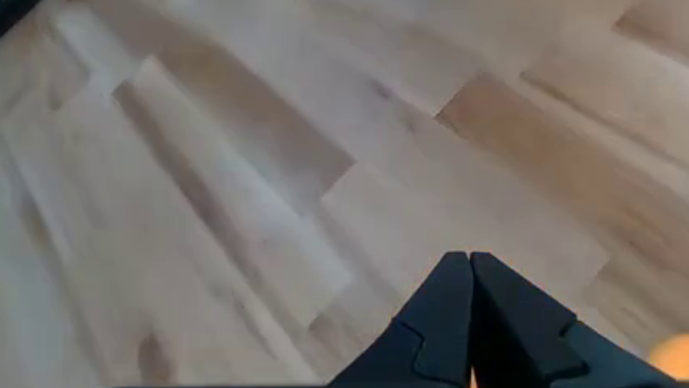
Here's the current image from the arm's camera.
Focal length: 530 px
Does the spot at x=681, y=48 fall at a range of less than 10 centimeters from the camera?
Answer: no
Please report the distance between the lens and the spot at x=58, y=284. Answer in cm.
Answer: 36.8 centimeters
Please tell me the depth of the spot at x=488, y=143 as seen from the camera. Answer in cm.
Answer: 26.0 centimeters
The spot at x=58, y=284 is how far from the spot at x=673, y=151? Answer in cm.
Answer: 36.7 centimeters
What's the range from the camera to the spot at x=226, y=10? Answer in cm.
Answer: 42.0 centimeters
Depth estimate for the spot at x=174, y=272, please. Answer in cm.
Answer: 32.4 centimeters
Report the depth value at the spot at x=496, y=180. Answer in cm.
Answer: 24.9 centimeters
